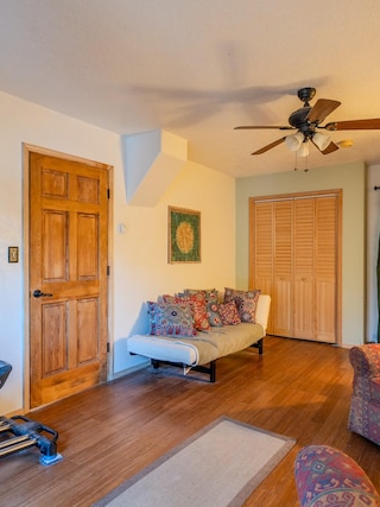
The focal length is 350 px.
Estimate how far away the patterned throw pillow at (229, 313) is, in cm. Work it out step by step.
Opposite edges: (225, 302), (232, 325)
Physical span ~ 29.3 cm
Span in pixels = sqrt((232 - 225)**2 + (325 - 302)**2) = 24 px
Depth = focal length * physical span / span in pixels = 350 * 29.3 / 24 = 427.3 cm
